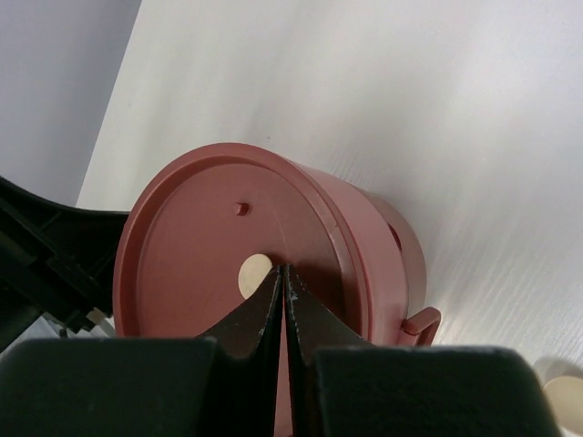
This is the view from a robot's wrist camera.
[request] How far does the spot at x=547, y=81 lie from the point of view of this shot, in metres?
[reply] Around 0.239m.
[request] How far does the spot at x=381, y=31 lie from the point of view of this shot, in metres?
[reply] Around 0.297m.
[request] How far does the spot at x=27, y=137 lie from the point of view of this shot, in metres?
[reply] Around 0.491m.
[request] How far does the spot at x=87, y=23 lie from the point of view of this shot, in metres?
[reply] Around 0.483m.
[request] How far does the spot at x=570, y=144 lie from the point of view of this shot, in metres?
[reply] Around 0.232m.
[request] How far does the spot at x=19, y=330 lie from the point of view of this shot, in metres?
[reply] Around 0.189m.
